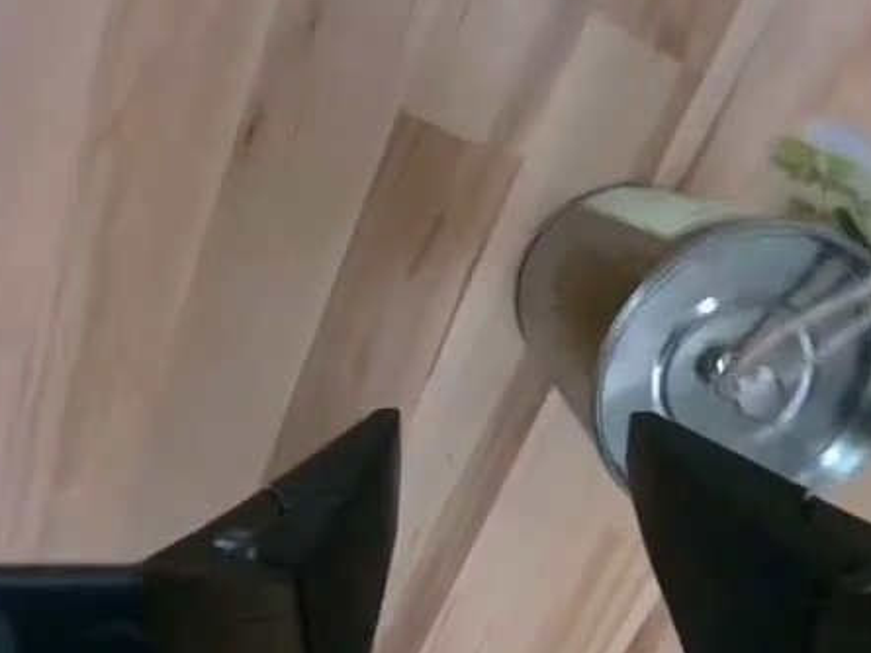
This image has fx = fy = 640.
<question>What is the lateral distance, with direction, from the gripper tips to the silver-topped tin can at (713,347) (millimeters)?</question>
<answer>right: 46</answer>
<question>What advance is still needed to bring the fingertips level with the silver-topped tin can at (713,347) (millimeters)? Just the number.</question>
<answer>36</answer>
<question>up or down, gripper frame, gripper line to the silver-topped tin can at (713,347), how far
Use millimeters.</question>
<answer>up: 6</answer>
